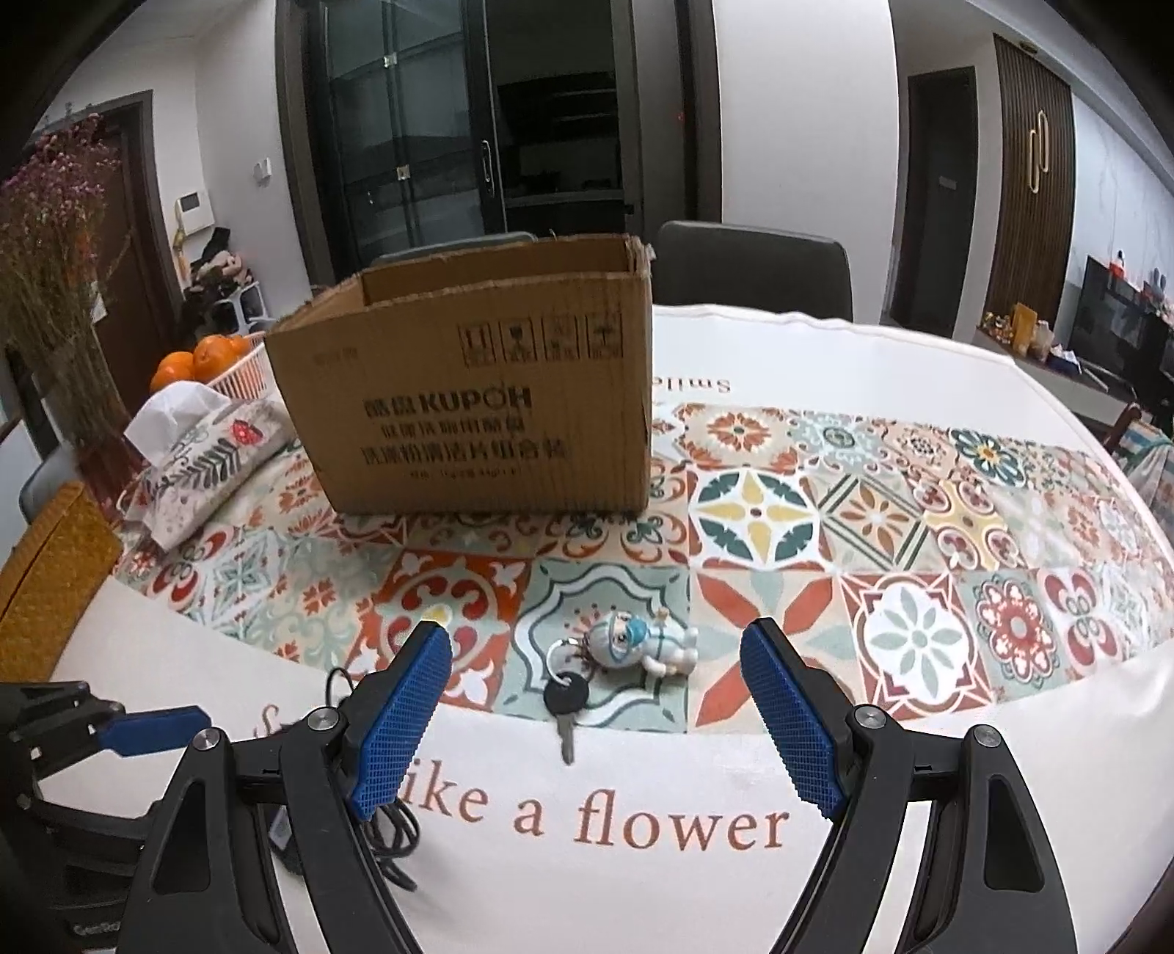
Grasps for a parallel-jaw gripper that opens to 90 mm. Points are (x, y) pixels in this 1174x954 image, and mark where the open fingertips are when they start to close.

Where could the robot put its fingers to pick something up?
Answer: [[632, 697], [646, 614]]

